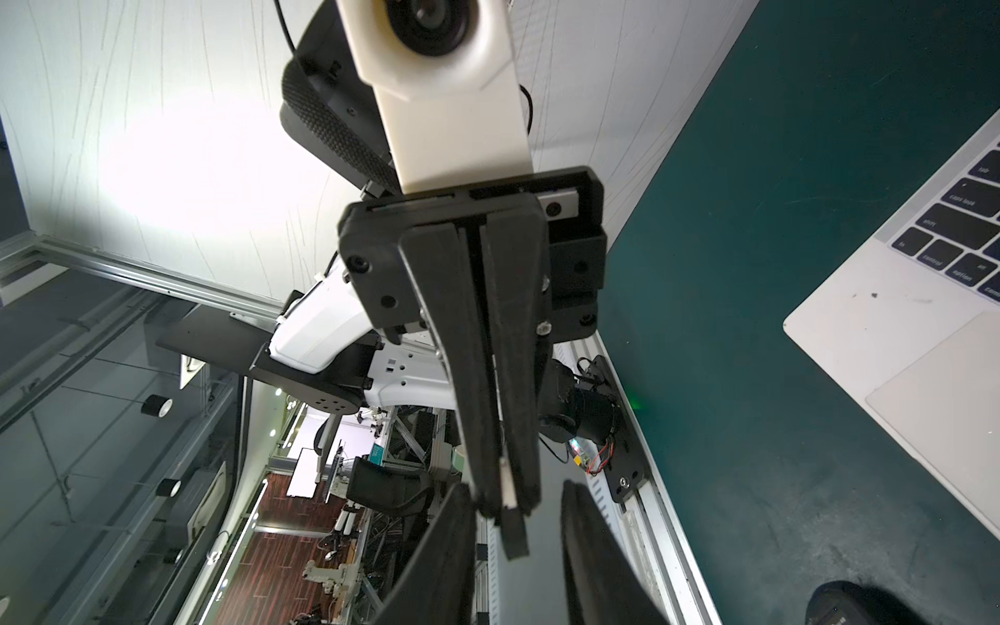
Suppose you drive the end effector forward by 0.088 m. Would you still come up short of the silver laptop?
Yes.
Check whether the silver laptop lies right of the TCP.
Yes.
